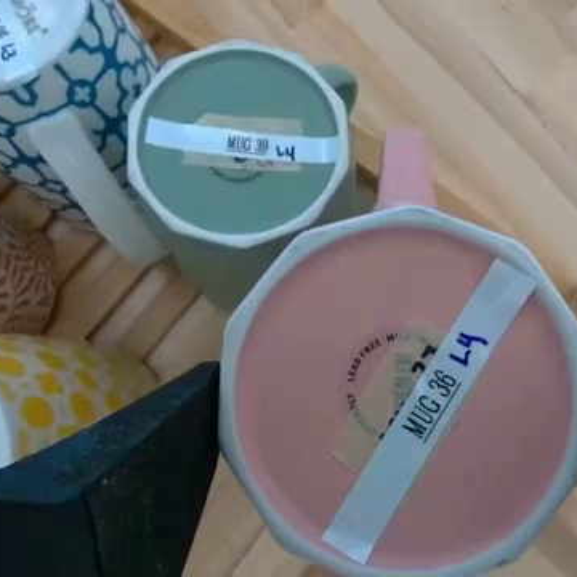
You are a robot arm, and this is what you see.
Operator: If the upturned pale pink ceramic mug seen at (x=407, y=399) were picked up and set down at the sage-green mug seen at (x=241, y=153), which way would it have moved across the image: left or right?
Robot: left
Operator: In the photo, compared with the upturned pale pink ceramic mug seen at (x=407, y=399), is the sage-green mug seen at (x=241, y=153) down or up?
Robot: up
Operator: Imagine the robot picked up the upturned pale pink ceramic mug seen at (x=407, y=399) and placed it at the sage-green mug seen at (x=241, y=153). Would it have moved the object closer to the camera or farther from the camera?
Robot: farther
